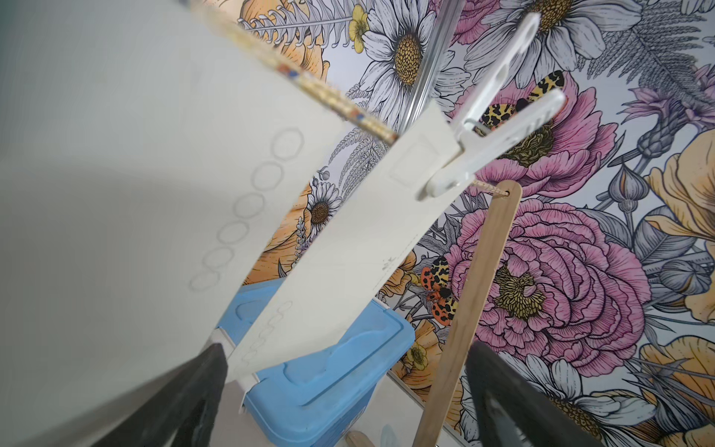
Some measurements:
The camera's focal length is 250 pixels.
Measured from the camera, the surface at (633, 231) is 43.9 cm away.
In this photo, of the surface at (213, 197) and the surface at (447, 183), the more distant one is the surface at (447, 183).
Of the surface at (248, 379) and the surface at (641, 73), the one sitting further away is the surface at (641, 73).
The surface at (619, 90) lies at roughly 45.9 cm from the camera.
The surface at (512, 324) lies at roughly 54.1 cm from the camera.
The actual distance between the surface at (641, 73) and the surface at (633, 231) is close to 26.1 cm.
